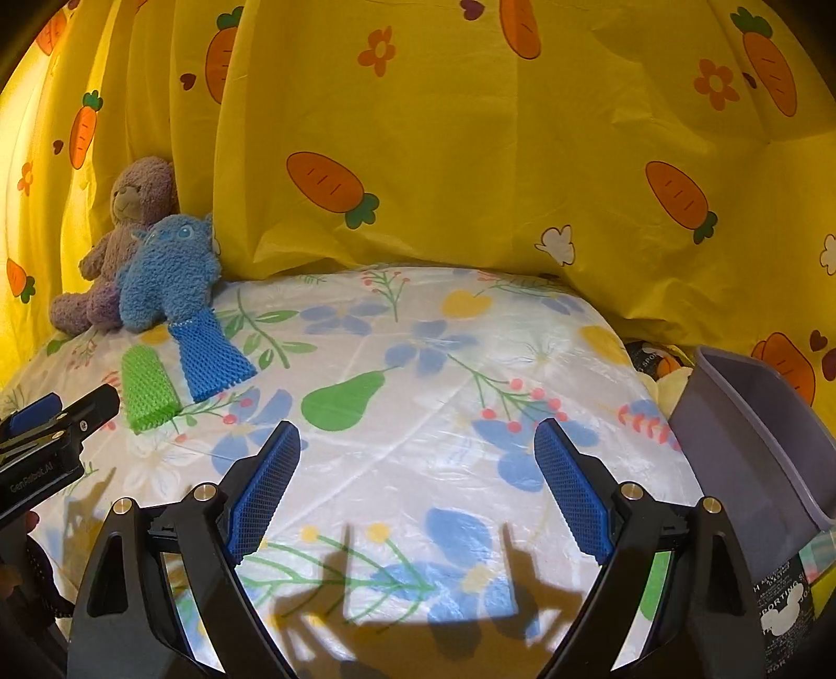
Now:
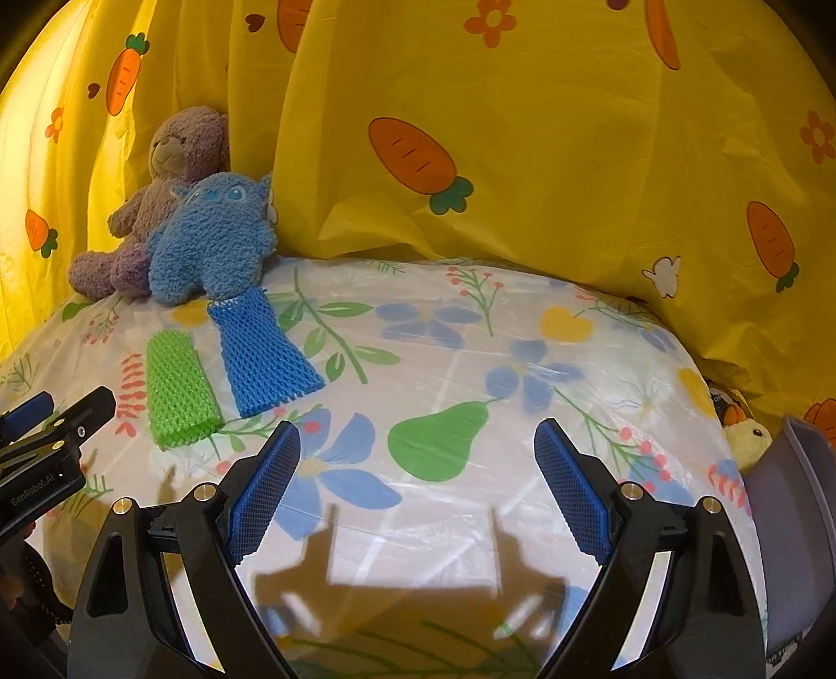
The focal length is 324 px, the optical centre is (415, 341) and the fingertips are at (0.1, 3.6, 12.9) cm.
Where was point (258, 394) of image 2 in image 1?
[206, 384]
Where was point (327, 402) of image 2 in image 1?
[258, 384]
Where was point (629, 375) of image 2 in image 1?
[524, 336]
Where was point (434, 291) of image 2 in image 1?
[350, 293]
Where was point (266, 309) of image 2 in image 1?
[214, 324]
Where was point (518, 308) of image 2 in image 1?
[422, 296]
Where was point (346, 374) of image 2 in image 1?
[273, 363]
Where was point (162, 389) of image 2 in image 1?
[135, 387]
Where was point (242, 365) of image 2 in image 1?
[195, 366]
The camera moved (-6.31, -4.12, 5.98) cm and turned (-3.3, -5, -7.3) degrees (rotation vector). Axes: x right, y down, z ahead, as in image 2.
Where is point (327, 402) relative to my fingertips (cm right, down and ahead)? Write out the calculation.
Match in image 1: (258, 384)
Lens distortion: small
With the camera's turn undone = (258, 384) rotated by (3.3, 5, 7.3) degrees = (289, 346)
Shift in y = 346 − 402 = -56 px
Pixels from centre = 346 − 341 = 5 px
Depth = (focal length × move down − pixels from centre × move ahead) ÷ shift = (324 × (-4.12) − 5 × 5.98) ÷ (-56) = (-1334.88 − 29.9) ÷ (-56) = -1364.78 ÷ (-56) = 24.4 cm
Right of the camera ≈ -6.8 cm
Down from the camera ≈ 4.8 cm
Offset = (right, down, depth) − fingertips = (-6.8, 4.8, 24.4) − (0.1, 3.6, 12.9) = (-6.9, 1.2, 11.5) cm
Between the fingers? no
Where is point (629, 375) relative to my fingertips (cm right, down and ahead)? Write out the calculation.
Match in image 1: (524, 336)
Lens distortion: too large to triangulate
Estimated depth ≈ 26.9 cm
Right of the camera ≈ 21.3 cm
Down from the camera ≈ 3.4 cm
Offset = (right, down, depth) − fingertips = (21.3, 3.4, 26.9) − (0.1, 3.6, 12.9) = (21.2, -0.2, 14.0) cm
Between the fingers? no
